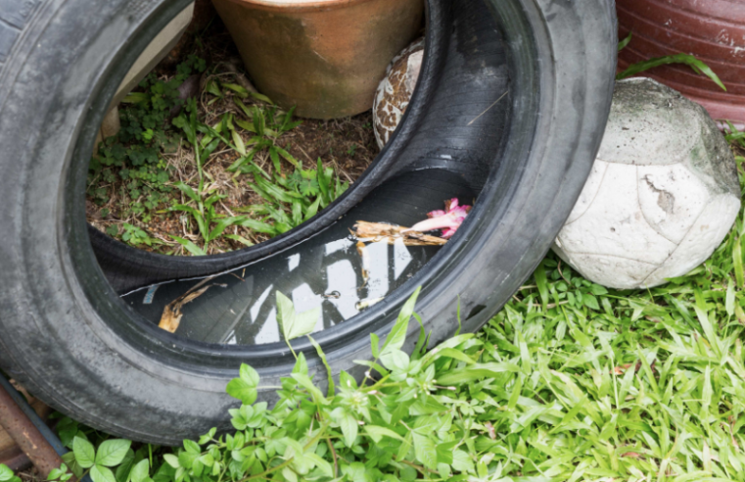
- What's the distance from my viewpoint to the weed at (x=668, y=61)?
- about 91.4cm
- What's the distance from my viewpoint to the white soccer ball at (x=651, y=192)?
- about 80.7cm
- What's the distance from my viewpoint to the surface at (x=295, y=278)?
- about 85.1cm
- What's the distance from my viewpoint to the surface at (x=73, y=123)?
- about 59.3cm
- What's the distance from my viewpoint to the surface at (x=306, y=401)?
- about 66.2cm
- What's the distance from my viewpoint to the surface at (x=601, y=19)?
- about 70.1cm
